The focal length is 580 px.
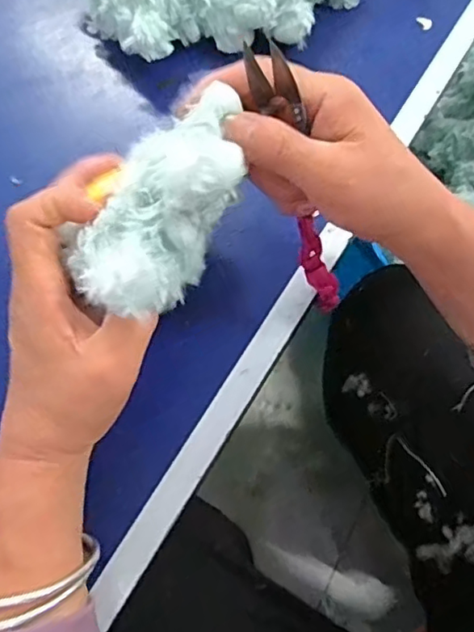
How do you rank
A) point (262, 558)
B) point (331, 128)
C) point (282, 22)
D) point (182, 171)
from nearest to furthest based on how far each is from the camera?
1. point (182, 171)
2. point (331, 128)
3. point (282, 22)
4. point (262, 558)

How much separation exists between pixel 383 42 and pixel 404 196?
0.772ft

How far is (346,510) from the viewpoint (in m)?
0.865

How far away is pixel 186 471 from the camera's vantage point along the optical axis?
1.155 feet

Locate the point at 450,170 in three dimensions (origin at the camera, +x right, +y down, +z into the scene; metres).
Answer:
(0.329, -0.224, 0.866)

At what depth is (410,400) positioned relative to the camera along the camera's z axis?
50.6 cm

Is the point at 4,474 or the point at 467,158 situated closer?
the point at 4,474

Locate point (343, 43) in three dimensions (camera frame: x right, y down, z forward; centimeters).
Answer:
(8.7, -22.2, 44.9)

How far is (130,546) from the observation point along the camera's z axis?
0.338 meters

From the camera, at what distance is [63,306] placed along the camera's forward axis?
0.285 metres

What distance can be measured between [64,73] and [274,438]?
0.602 metres

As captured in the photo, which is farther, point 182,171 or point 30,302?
point 30,302

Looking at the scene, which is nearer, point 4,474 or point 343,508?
point 4,474

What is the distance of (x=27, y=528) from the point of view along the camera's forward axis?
0.292 metres

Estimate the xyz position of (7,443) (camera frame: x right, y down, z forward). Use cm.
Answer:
(-11.2, 6.1, 29.9)

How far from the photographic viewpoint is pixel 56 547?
306mm

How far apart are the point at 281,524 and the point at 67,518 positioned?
0.592 meters

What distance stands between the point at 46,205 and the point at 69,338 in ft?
0.213

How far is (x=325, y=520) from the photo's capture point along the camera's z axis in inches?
33.87

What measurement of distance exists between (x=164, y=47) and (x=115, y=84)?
0.053 m

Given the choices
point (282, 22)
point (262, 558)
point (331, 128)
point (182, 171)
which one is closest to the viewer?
point (182, 171)

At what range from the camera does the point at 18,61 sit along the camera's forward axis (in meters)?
0.449
